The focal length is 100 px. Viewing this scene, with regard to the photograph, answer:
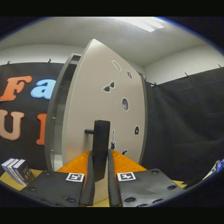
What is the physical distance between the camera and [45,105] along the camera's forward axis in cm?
71.9

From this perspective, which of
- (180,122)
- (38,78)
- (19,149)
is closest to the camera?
(19,149)

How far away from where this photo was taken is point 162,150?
1.126m

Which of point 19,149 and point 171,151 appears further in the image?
point 171,151

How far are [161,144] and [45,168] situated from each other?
132.9cm

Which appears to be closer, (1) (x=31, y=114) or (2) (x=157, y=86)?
(1) (x=31, y=114)

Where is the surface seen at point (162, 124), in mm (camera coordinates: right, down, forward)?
(664, 182, 1225)

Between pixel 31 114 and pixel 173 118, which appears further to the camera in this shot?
pixel 173 118

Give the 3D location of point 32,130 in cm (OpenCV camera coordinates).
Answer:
(-62.1, 15.9, 60.7)

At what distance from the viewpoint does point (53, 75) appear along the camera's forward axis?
849 mm

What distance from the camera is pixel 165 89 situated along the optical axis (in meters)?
1.301

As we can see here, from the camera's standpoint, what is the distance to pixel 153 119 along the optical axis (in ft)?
4.024

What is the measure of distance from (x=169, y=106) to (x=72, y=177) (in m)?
1.416

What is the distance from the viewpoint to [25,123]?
594 mm

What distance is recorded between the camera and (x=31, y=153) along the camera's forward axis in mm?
555

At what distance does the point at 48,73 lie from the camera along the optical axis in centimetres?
82.6

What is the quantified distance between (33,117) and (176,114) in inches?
60.63

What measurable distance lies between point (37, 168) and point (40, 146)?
0.240 metres

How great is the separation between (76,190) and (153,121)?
1307 millimetres

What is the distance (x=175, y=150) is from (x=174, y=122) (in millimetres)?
398

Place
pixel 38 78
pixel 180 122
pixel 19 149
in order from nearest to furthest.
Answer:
pixel 19 149 < pixel 38 78 < pixel 180 122

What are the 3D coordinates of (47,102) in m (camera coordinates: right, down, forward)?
(-0.539, -0.092, 0.732)

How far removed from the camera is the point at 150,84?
53.89 inches
